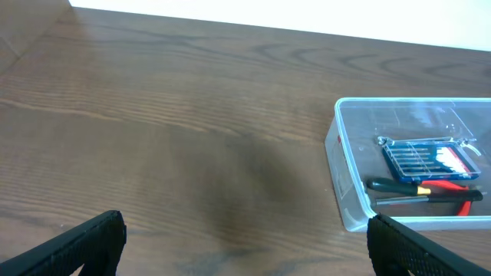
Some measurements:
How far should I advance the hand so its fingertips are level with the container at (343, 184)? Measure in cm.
20.8 cm.
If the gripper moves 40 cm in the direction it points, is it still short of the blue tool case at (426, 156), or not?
No.
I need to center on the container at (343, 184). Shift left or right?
Right.
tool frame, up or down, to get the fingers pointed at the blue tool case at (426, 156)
Down.
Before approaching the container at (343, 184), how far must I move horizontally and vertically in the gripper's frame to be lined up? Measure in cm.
Right 13.2 cm, then down 13.5 cm.
